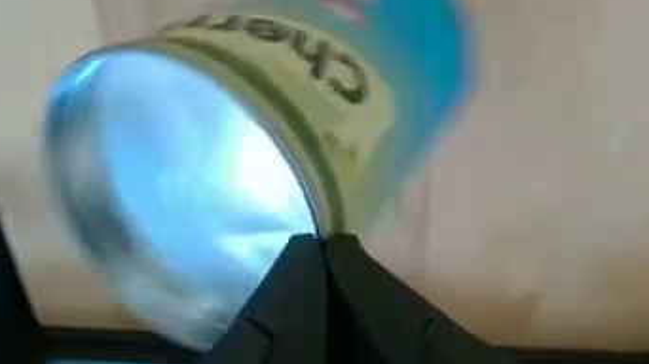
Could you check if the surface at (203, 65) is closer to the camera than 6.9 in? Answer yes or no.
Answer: yes
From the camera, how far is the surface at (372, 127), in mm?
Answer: 114 mm or so.
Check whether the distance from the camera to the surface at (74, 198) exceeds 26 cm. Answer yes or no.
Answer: no
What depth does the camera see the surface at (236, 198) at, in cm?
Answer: 12.8 cm from the camera.
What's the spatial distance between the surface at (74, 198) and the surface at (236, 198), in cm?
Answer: Roughly 3.5 cm in a straight line.
